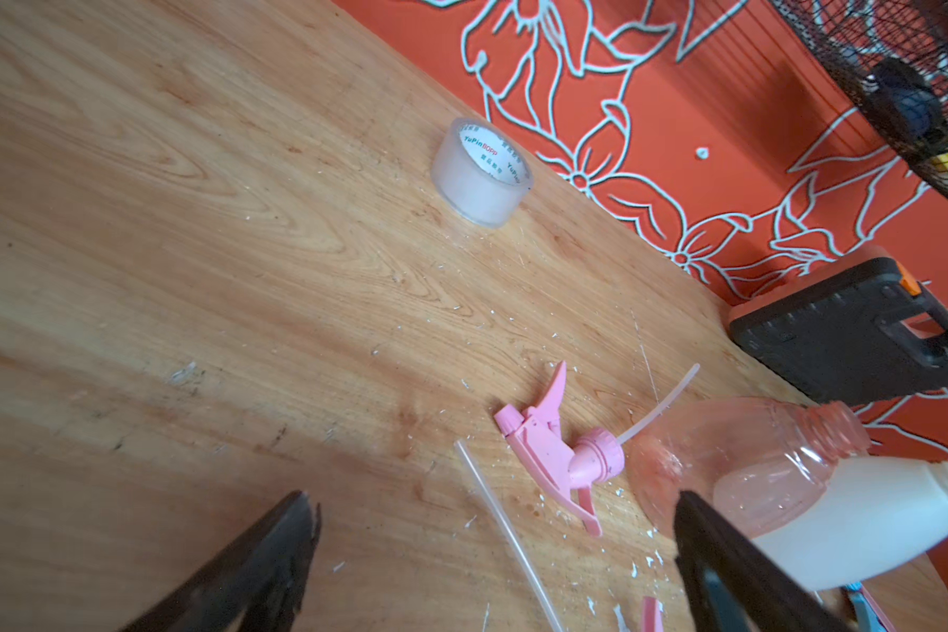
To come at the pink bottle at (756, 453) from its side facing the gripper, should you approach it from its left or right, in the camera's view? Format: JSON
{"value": "left"}
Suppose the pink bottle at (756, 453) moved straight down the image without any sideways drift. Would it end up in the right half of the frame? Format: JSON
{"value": "yes"}
